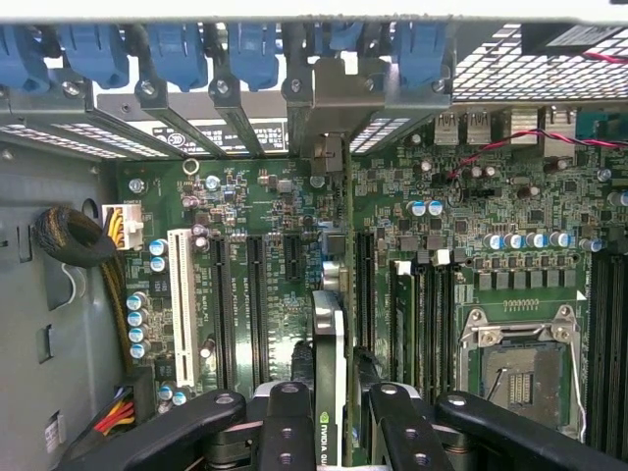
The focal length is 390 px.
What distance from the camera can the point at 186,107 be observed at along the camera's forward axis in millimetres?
113

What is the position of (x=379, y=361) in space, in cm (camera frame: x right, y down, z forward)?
(3.9, 7.1, 22.6)

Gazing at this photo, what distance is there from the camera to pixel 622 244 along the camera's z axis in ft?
0.72

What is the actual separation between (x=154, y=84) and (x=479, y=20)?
0.267 ft

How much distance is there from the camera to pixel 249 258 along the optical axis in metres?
0.22

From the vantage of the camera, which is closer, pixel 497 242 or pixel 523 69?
pixel 523 69

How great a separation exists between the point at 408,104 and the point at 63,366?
0.18 meters

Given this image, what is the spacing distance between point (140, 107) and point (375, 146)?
11.3cm

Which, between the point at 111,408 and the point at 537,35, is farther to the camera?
the point at 111,408

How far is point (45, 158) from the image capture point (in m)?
0.16

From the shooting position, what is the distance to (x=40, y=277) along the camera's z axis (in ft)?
0.52

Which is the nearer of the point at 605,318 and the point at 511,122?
the point at 511,122

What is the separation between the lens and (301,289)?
223mm

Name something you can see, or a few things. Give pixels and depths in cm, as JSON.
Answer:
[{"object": "empty CPU socket", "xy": [515, 367], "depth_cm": 23.3}, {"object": "green motherboard", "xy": [246, 202], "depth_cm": 21.7}, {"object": "gpu", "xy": [331, 338], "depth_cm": 13.2}]

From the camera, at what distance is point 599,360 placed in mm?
236

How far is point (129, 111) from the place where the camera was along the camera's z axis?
0.379 feet

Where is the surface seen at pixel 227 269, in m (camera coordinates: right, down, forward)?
(-0.049, 0.017, 0.219)

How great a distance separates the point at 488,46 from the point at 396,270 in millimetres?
119
